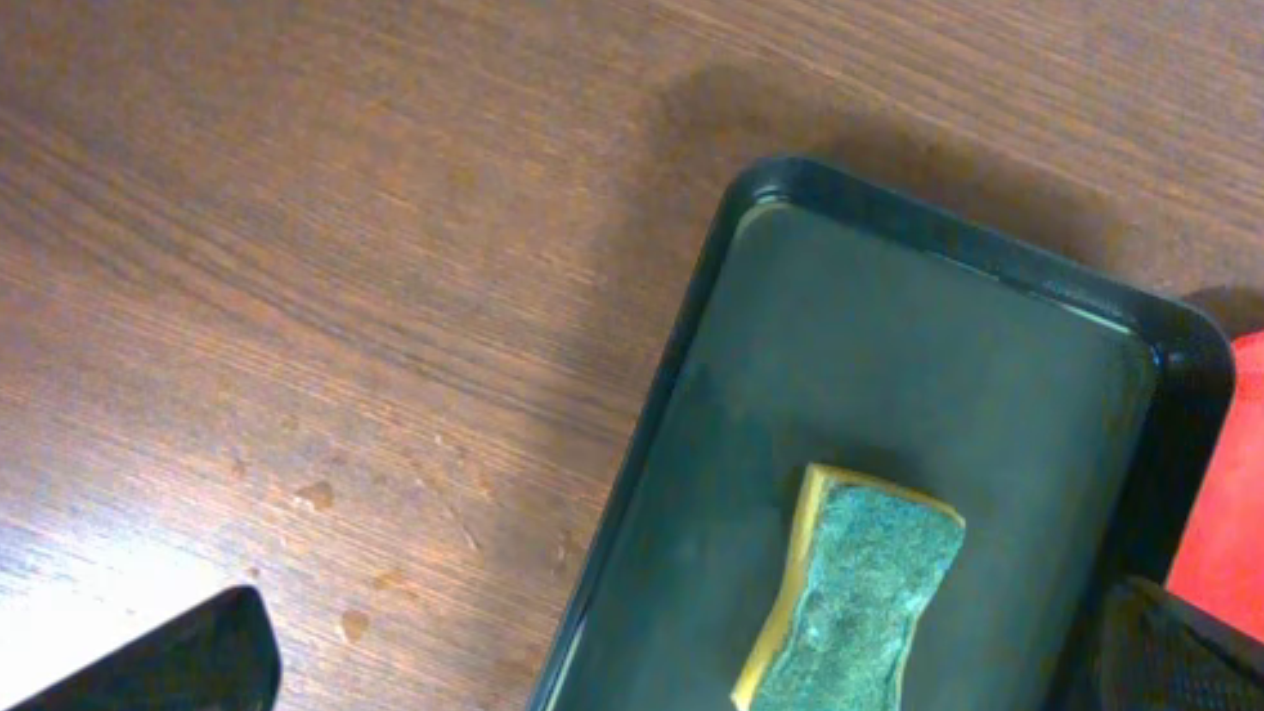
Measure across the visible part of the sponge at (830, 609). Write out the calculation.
Physical size ≈ 4.8 cm
Endpoints: (782, 593), (911, 636)
Size in pixels = √((911 − 782)² + (636 − 593)²) = 136 px
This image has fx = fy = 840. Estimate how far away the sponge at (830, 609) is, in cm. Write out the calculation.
Depth = focal length × physical size ÷ size in pixels = 840 × 4.8 ÷ 136 = 29.6 cm
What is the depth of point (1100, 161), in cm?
33.3
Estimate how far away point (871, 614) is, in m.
0.29
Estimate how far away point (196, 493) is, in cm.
31.7
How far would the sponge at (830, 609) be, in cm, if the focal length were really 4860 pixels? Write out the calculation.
Depth = focal length × physical size ÷ size in pixels = 4860 × 4.8 ÷ 136 = 171.5 cm
